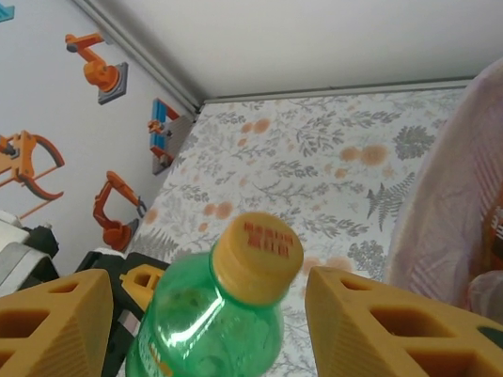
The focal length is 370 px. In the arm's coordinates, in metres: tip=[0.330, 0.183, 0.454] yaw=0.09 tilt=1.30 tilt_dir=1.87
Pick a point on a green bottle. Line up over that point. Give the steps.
Green bottle: at (212, 321)
Going straight down, the gripper lands at: (254, 312)
Error right in the picture ≈ -0.020 m
Error up in the picture ≈ 0.004 m
Picture right, in the arm's axes = (cos(yaw), sin(yaw)) = (cos(0.09), sin(0.09)) = (0.996, 0.090)
Picture up, in the arm's axes = (-sin(yaw), cos(yaw)) = (-0.090, 0.996)
Move = error right × picture right + error up × picture up = -0.020 × (0.996, 0.090) + 0.004 × (-0.090, 0.996) = (-0.020, 0.002) m
Target = tip + move = (0.330, 0.183) + (-0.020, 0.002) = (0.310, 0.185) m
Length of the move = √((-0.020)² + 0.002²) = 0.02010 m
Lined up before the move (within 0.02 m)? 0.02010 ≥ 0.02, so no
